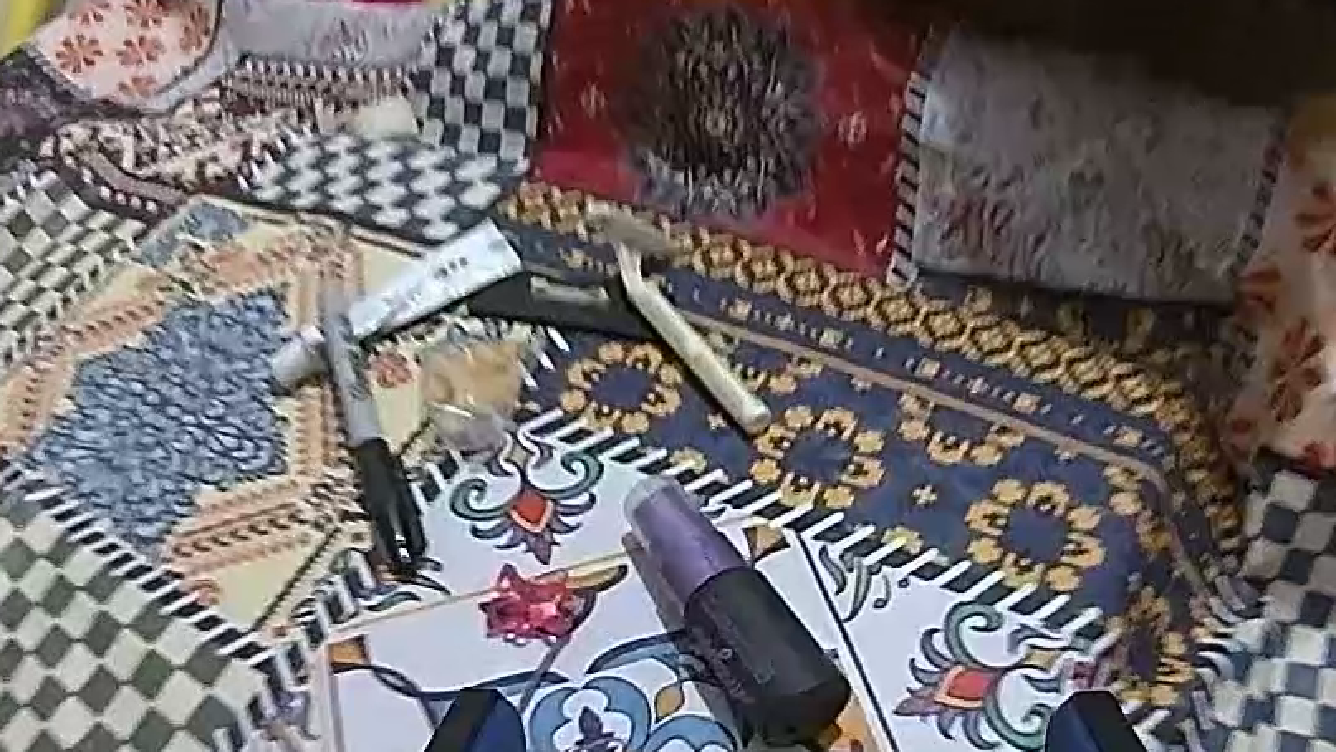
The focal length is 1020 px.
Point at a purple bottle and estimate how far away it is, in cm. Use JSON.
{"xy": [737, 608], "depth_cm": 25.5}
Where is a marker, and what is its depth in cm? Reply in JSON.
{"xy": [374, 443], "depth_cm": 31.2}
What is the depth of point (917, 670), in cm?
26.8
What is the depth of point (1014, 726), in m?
0.256
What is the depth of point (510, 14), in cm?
49.7
